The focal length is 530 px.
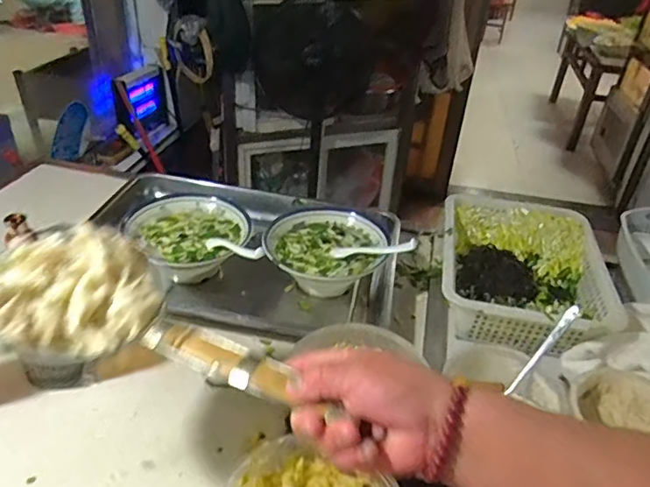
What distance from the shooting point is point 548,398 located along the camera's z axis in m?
0.638

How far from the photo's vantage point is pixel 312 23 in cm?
201.9

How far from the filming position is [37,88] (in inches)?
96.84

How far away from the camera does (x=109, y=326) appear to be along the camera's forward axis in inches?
17.25

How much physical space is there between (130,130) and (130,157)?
98 millimetres

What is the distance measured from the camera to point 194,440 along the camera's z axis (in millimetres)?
605

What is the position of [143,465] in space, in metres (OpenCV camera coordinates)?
(-0.199, 0.243, 0.577)

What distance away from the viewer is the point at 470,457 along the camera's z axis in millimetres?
342

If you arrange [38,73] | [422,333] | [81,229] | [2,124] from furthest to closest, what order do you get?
[38,73] → [2,124] → [422,333] → [81,229]

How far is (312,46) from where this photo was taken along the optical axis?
2.092m

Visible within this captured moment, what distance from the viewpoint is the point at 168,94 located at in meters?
2.171

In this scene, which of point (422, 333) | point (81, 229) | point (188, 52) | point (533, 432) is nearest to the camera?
point (533, 432)

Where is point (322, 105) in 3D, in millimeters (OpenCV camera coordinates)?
(-10, -603, 2309)

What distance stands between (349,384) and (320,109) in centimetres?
206.9

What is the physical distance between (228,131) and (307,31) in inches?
21.64

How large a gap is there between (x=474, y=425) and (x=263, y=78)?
1887 millimetres

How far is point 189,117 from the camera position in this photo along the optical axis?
2320 millimetres

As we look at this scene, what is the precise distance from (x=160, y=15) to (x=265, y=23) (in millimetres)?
414

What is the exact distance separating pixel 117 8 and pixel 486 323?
6.078ft

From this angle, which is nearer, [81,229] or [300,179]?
[81,229]

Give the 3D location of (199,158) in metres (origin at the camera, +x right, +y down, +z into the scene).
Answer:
(-0.570, -0.383, 2.392)

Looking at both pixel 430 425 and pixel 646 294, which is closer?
pixel 430 425

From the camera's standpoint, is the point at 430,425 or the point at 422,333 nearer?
the point at 430,425
